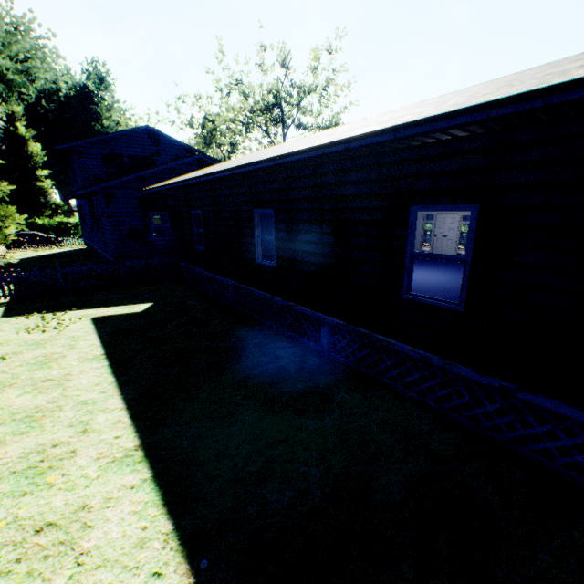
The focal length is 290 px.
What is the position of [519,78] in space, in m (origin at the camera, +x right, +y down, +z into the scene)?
(3.88, -3.64, 4.97)

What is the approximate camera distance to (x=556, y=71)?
3707 mm

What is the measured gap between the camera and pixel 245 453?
443 cm

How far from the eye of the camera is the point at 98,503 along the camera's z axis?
3.70 metres

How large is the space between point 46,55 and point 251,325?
28093 mm

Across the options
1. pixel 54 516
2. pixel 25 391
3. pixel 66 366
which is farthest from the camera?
pixel 66 366

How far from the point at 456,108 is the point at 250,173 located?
5.83 meters

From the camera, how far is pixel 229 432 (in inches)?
190

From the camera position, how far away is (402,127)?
3.46m

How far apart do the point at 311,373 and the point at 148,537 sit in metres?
3.96

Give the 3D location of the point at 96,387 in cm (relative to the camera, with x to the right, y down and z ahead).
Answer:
(-412, 201, 615)

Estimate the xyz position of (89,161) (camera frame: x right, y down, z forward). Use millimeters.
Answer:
(-15250, -9811, 22031)

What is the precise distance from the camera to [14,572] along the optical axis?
2.99m

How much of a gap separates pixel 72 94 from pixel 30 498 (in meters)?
79.2

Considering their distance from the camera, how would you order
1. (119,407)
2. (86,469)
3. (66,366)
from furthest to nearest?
(66,366), (119,407), (86,469)

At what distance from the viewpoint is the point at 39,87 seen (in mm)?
23531

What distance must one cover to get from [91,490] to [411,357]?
6602 millimetres

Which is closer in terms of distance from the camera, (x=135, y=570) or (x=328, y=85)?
(x=135, y=570)

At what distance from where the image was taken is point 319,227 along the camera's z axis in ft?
21.8

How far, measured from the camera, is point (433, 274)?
1157cm

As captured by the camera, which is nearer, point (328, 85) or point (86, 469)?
point (86, 469)

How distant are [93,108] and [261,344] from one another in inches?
3078

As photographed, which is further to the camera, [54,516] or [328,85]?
[328,85]
